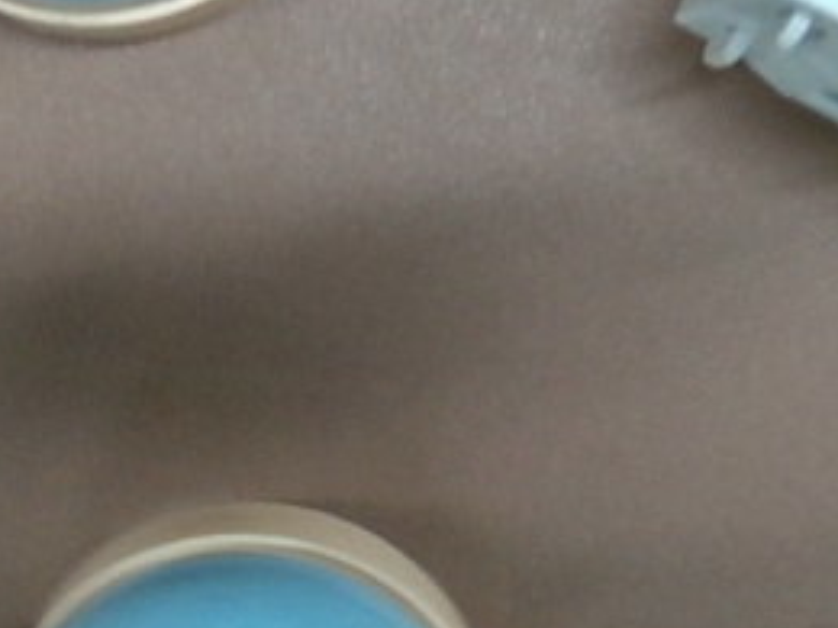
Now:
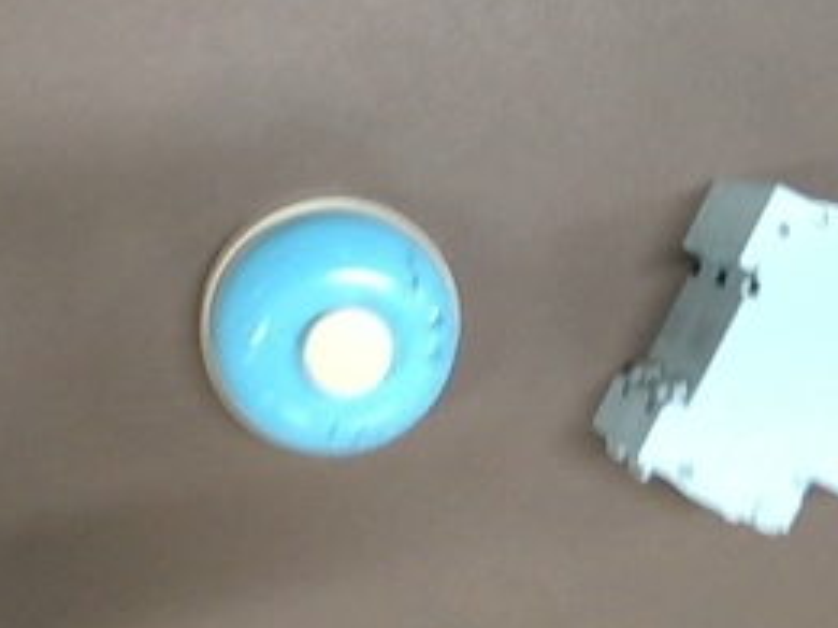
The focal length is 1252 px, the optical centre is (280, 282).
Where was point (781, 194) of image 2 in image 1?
out of view
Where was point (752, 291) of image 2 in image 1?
out of view
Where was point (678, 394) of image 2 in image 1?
out of view
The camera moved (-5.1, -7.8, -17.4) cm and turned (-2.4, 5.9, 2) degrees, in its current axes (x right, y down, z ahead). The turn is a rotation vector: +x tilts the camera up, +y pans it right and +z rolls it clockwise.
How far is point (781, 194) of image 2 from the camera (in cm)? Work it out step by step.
Same point in image 1: out of view, so can't triangulate
Depth ≈ 28.9 cm
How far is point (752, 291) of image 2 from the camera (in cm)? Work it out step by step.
Same point in image 1: out of view, so can't triangulate
Depth ≈ 29.3 cm
